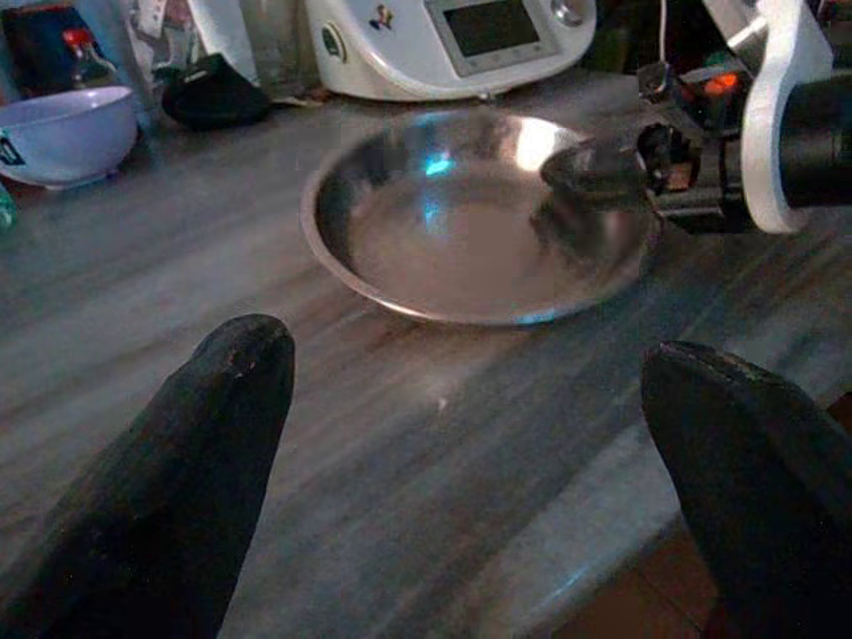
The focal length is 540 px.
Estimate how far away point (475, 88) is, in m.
0.49
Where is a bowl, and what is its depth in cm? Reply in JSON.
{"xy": [433, 216], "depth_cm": 29.4}
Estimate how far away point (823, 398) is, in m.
0.17
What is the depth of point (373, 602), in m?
0.14
